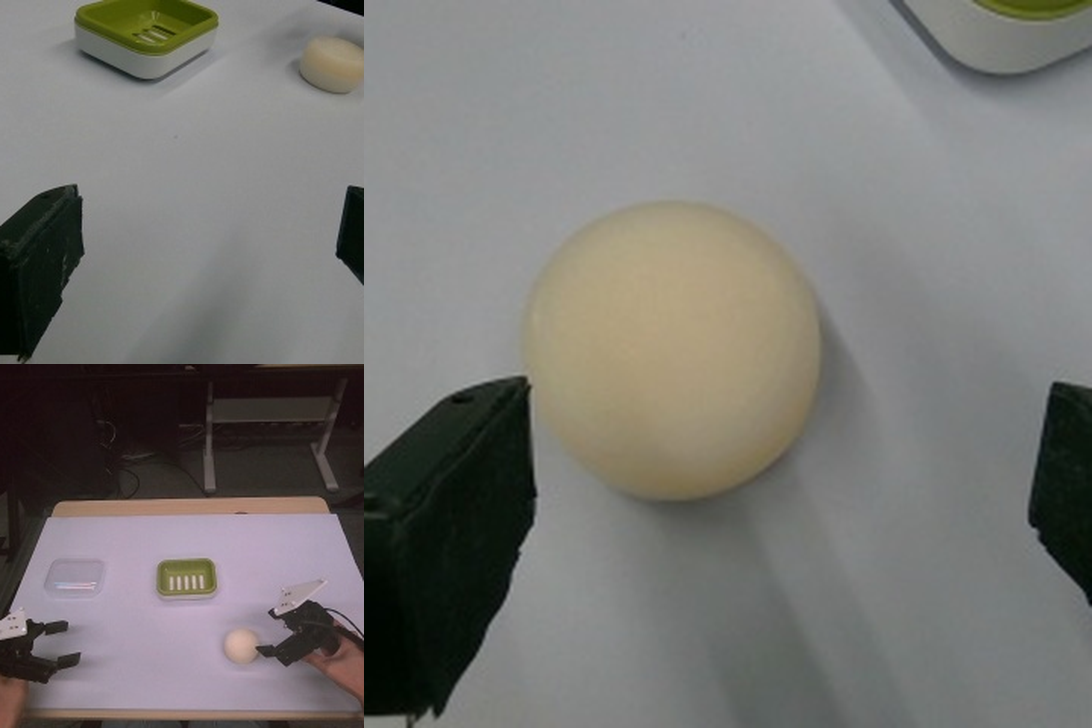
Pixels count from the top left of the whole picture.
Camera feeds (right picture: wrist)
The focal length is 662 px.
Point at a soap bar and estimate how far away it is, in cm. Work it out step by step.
Location: (672, 350)
Opposite edges: (526, 350), (820, 350)
Apparent size = 820 - 526 = 294 px
Actual size ~ 6.1 cm
Distance from the camera = focal length * actual size / apparent size = 662 * 6.1 / 294 = 13.7 cm
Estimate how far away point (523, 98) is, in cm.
20.4
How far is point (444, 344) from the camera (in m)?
0.174
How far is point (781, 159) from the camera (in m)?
0.192
